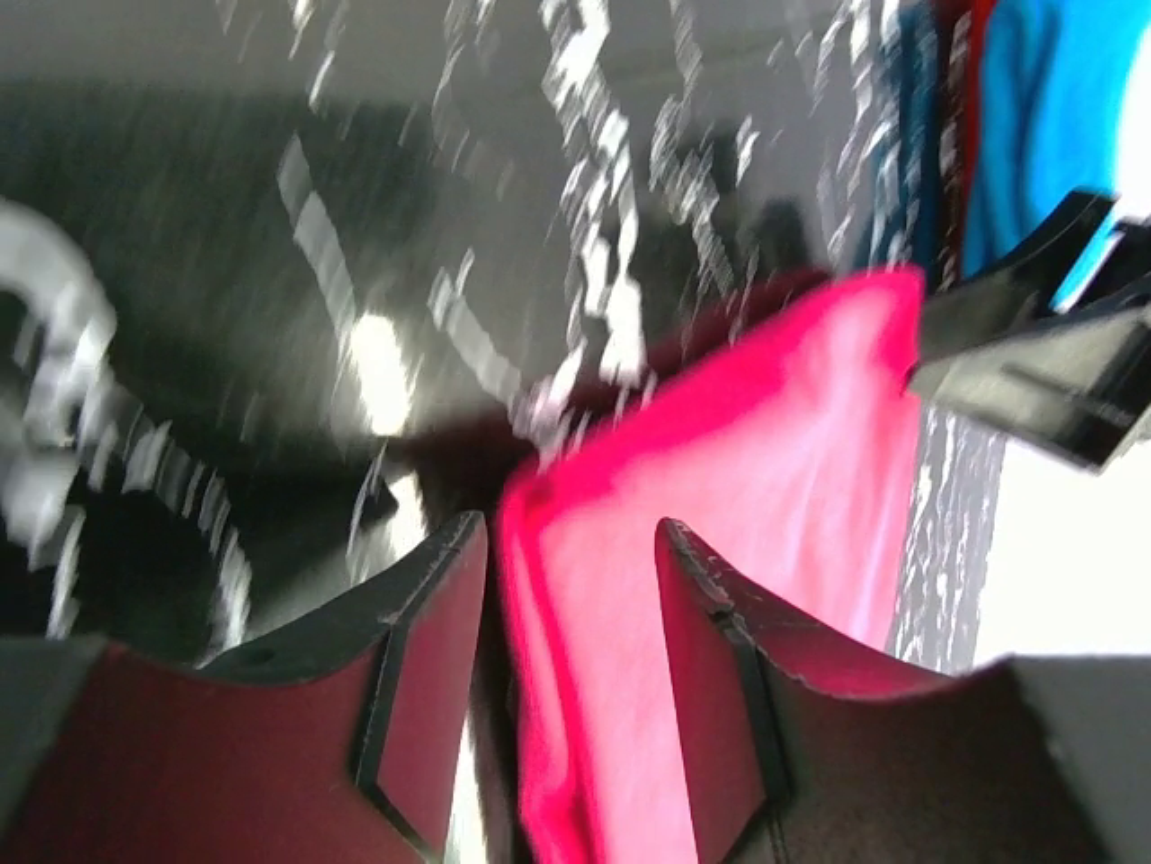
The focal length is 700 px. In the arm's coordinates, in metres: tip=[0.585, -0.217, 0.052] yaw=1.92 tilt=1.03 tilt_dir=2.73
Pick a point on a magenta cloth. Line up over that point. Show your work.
Magenta cloth: at (777, 445)
Where the gripper would land: (533, 518)
Error right in the image: about 0.107 m
Error up in the image: about 0.001 m
Image right, in the arm's axes = (cos(yaw), sin(yaw)) = (cos(1.92), sin(1.92)) = (-0.342, 0.940)
Image up, in the arm's axes = (-sin(yaw), cos(yaw)) = (-0.940, -0.342)
Move = error right * image right + error up * image up = 0.107 * (-0.342, 0.940) + 0.001 * (-0.940, -0.342) = (-0.038, 0.100) m
Goal = tip + move = (0.585, -0.217) + (-0.038, 0.100) = (0.547, -0.117) m
Distance to move = sqrt((-0.038)^2 + 0.100^2) = 0.107 m
Lined up before the move (within 0.02 m)? 0.107 >= 0.02, so no
